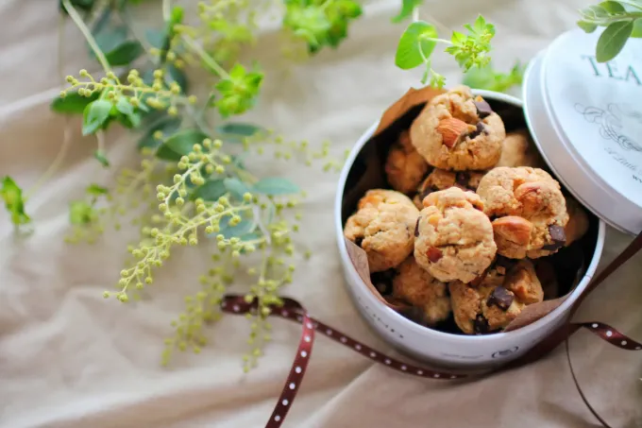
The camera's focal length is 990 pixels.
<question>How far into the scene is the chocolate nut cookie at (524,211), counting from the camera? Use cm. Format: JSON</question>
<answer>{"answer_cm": 47}</answer>
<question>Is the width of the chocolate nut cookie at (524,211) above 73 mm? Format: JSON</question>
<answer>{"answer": false}</answer>
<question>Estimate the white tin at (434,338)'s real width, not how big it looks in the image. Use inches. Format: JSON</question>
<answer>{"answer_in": 5}</answer>
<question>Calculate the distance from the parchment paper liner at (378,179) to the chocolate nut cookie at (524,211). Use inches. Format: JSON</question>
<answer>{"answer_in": 4}</answer>
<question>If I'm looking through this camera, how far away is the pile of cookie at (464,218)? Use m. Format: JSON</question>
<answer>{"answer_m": 0.46}</answer>
